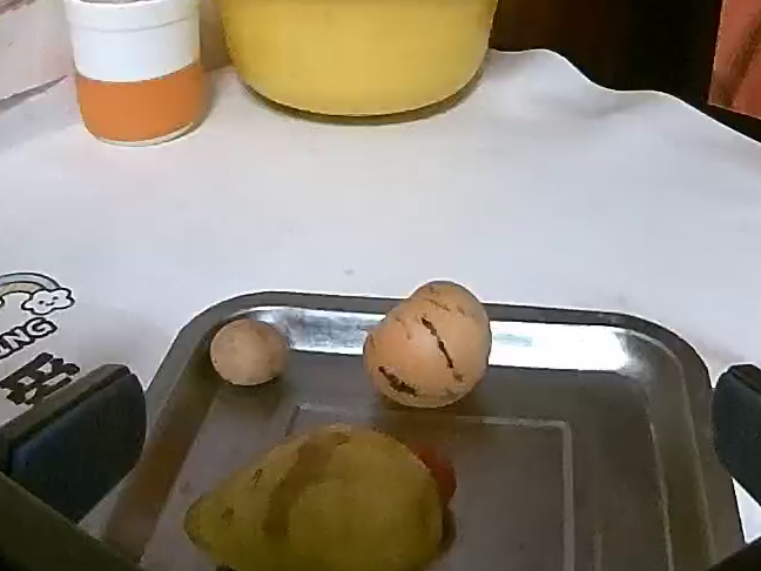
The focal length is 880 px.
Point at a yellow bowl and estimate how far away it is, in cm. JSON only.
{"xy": [402, 48], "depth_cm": 50.0}
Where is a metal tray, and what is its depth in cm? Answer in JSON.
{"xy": [597, 494], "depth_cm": 27.7}
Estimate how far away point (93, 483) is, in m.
0.109
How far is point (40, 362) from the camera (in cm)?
32.9
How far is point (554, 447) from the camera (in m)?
0.298
